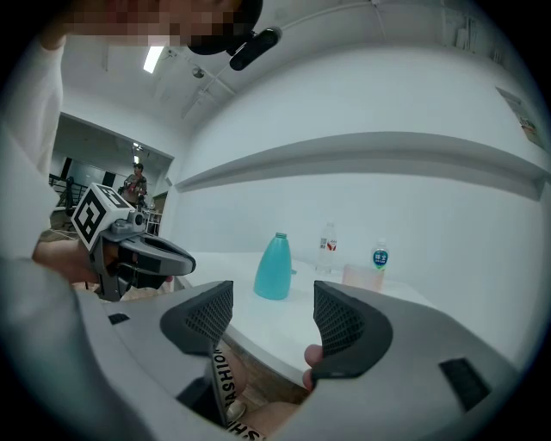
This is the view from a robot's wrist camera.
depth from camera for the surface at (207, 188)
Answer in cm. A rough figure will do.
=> Its depth is about 165 centimeters.
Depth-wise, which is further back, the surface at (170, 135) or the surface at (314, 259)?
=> I think the surface at (170, 135).
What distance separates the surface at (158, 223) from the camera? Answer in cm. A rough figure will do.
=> It's roughly 265 centimeters from the lens.
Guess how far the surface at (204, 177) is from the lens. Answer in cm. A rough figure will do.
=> The surface at (204, 177) sits about 168 centimeters away.
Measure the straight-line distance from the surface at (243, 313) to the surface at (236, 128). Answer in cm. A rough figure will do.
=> My estimate is 166 centimeters.
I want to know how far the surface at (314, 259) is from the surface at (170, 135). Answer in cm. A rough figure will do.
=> Estimated: 350 centimeters.
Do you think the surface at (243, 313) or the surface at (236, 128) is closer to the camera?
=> The nearer one is the surface at (243, 313).
